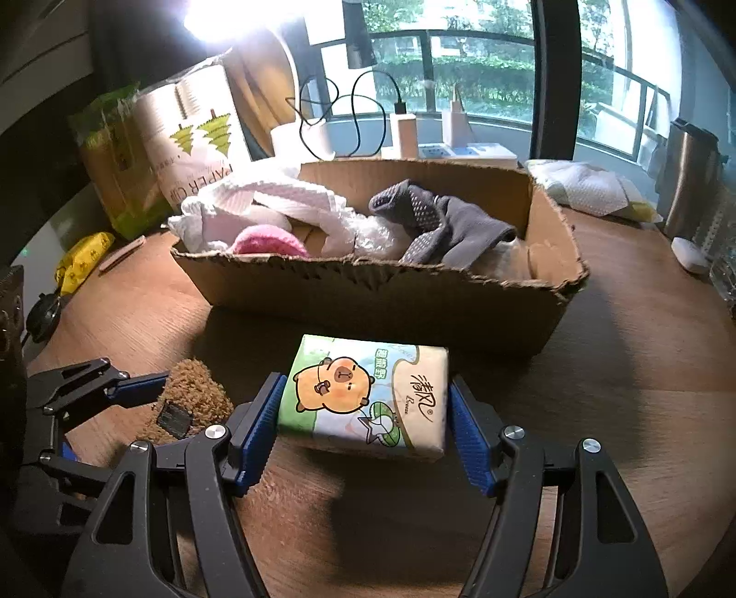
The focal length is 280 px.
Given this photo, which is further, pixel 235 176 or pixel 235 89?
pixel 235 89

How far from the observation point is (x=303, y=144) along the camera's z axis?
0.38 metres

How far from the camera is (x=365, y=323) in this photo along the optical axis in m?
0.16

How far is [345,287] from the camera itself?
0.453 feet

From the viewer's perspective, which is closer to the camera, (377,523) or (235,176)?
(377,523)

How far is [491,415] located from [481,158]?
13.69 inches

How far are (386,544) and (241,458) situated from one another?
8.8cm

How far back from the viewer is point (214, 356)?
0.613 ft

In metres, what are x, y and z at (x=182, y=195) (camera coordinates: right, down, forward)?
(-0.259, -0.150, 0.325)

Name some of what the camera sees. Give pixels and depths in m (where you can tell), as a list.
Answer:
- yellow packet (83, 260)
- tissue pack (366, 396): 0.101 m
- plush (193, 400): 0.128 m
- white pack (594, 189): 0.234 m
- steel tumbler (690, 180)
- cardboard box (368, 290): 0.136 m

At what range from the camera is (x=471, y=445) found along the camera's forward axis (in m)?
0.08

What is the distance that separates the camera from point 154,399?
137 mm

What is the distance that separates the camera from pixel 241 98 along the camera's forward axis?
0.36 meters

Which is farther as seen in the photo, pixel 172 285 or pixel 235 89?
pixel 235 89

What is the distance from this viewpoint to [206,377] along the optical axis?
14.4 cm

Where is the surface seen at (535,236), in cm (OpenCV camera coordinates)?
(12.8, -4.8, 18.0)

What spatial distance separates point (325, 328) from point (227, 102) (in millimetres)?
348

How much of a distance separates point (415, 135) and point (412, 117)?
0.02m
